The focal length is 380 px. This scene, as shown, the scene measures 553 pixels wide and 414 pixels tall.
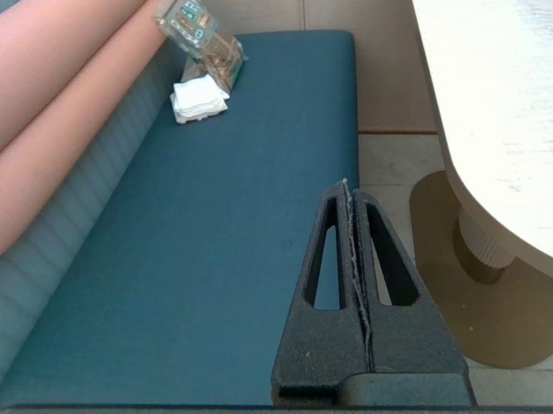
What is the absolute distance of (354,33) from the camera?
1.446 m

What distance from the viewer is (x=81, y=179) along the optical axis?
84.5 centimetres

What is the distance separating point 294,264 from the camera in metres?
0.702

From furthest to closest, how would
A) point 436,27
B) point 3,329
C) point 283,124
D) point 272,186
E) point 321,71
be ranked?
point 321,71
point 283,124
point 272,186
point 3,329
point 436,27

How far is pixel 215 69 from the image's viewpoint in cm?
111.6

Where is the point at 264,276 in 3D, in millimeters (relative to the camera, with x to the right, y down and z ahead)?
(-20, 128, 695)

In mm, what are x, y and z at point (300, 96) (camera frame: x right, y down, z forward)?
(74, -323, 1097)

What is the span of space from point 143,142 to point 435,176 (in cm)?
108.9

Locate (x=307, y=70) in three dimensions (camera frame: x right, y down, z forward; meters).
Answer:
(0.103, -0.439, 1.200)

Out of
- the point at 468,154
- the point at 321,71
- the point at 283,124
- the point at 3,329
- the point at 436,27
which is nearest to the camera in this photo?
the point at 468,154

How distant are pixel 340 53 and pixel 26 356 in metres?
1.161

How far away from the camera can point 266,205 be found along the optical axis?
2.676 ft

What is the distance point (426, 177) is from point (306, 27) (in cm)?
76.1

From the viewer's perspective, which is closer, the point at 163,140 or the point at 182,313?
the point at 182,313

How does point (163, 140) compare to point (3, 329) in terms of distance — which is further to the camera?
point (163, 140)

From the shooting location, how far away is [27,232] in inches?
28.61

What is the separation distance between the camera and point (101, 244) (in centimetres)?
81.4

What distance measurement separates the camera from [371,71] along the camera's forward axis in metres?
1.557

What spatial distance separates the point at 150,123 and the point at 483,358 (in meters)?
1.136

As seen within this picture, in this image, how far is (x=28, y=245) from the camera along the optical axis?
2.385 feet

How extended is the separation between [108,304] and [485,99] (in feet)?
2.274

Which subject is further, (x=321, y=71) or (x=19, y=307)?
(x=321, y=71)

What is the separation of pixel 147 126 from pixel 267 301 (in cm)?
65.7
